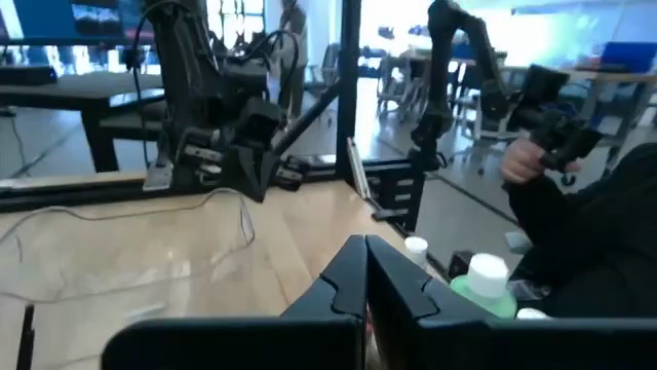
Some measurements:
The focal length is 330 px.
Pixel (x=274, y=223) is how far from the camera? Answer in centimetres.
62.3

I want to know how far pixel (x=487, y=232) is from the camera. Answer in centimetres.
233.1

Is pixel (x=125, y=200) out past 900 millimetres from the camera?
no

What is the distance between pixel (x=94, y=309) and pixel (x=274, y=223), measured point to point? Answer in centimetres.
29.7

